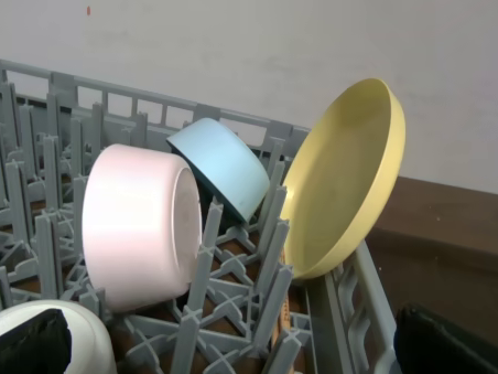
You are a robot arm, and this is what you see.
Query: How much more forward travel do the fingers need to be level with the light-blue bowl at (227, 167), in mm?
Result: 232 millimeters.
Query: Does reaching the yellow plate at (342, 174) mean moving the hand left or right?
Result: Right.
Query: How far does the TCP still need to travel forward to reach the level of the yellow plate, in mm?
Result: 237 millimeters.
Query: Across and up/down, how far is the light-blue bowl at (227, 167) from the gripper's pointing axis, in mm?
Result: You'd move 1 millimeter right and 44 millimeters down.
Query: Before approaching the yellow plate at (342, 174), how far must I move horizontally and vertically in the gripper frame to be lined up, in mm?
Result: The gripper should go 107 millimeters right and 53 millimeters down.
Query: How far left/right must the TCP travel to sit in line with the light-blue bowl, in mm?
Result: Right 1 millimeter.
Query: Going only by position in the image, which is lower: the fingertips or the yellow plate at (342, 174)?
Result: In the image, the fingertips appear lower than the yellow plate at (342, 174).
